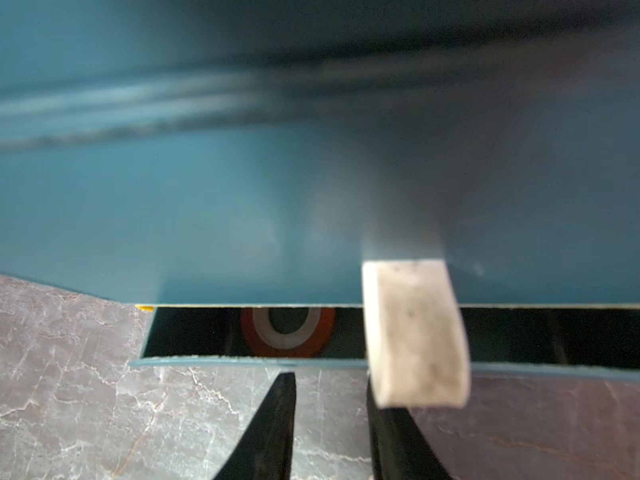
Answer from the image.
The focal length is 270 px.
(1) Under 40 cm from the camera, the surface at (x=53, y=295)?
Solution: Yes.
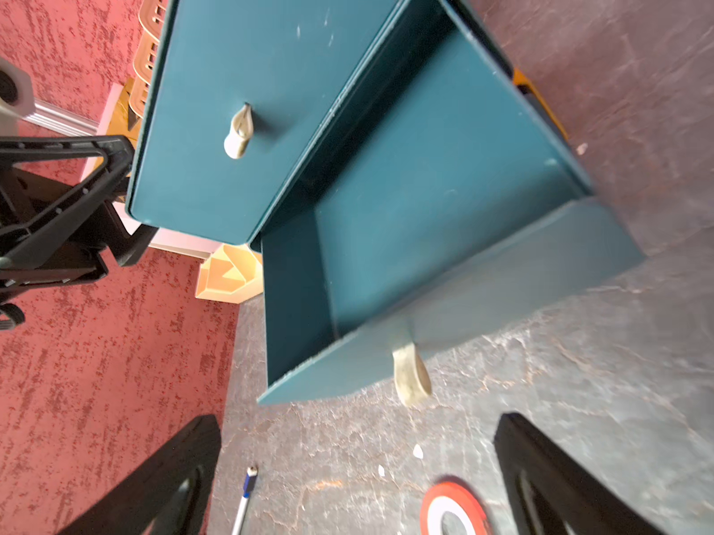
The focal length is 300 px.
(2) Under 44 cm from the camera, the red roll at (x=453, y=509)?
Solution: Yes.
